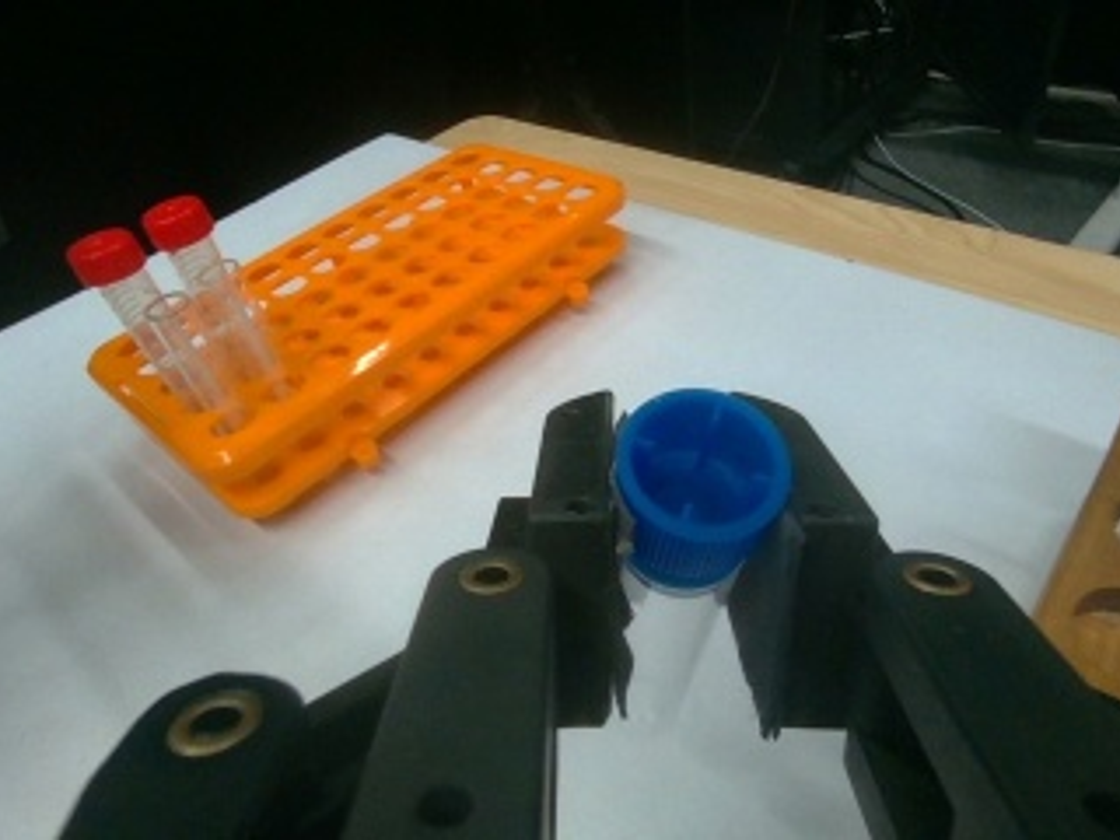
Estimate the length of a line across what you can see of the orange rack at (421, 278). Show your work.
True size ≈ 23.8 cm
Opposite edges: (164, 447), (622, 190)
Apparent size = √((622 − 164)² + (447 − 190)²) = 525 px
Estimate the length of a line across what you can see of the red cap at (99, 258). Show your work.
True size ≈ 2.1 cm
Opposite edges: (74, 272), (133, 242)
Apparent size = √((133 − 74)² + (272 − 242)²) = 66 px
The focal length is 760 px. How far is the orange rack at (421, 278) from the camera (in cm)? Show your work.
Distance = focal length × true size ÷ apparent size = 760 × 23.8 ÷ 525 = 34.5 cm
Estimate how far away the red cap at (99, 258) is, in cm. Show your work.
Distance = focal length × true size ÷ apparent size = 760 × 2.1 ÷ 66 = 24.2 cm
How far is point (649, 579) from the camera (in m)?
0.089
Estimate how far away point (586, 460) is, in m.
0.085
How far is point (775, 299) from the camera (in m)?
0.378
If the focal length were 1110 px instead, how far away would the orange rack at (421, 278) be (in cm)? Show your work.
Distance = focal length × true size ÷ apparent size = 1110 × 23.8 ÷ 525 = 50.3 cm
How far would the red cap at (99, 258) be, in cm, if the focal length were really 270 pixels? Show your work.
Distance = focal length × true size ÷ apparent size = 270 × 2.1 ÷ 66 = 8.6 cm
